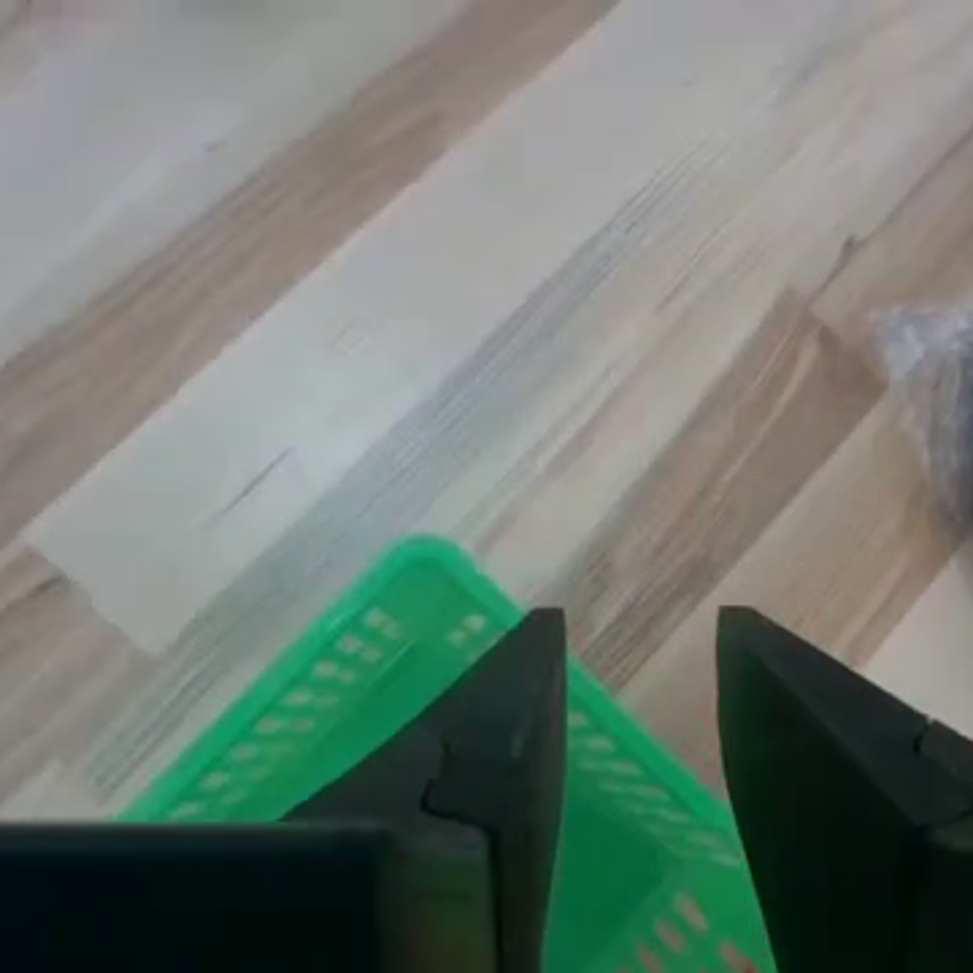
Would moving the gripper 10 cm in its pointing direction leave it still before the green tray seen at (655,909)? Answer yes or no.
no
